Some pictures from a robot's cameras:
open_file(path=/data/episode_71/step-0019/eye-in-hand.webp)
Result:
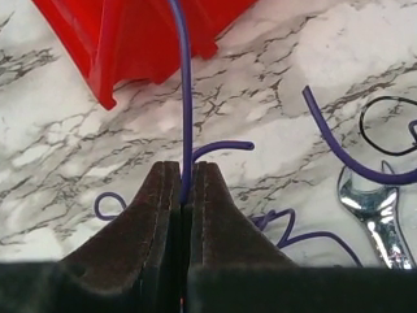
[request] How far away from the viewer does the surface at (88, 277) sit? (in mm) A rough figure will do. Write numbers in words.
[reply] seventy-one millimetres
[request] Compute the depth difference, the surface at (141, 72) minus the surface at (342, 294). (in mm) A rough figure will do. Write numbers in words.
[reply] two hundred twelve millimetres
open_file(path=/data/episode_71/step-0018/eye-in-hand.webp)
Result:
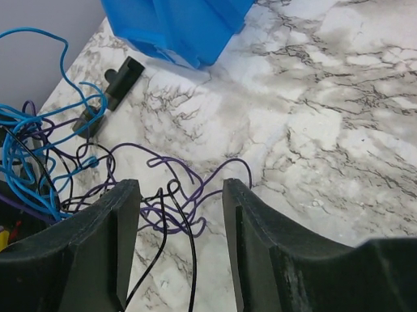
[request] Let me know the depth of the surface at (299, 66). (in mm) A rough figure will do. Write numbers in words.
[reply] two hundred sixty-three millimetres
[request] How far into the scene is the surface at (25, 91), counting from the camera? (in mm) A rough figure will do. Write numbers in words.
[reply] six hundred fifty-five millimetres
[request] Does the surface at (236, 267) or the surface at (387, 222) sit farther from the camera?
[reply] the surface at (387, 222)
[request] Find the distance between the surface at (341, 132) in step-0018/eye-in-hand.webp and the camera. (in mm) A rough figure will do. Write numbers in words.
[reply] two hundred eighteen millimetres
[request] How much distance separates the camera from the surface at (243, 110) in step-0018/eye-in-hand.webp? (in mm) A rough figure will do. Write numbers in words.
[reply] two hundred eighty-one millimetres
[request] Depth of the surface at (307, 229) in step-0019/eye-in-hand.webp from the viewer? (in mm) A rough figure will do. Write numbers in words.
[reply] two hundred eighteen millimetres
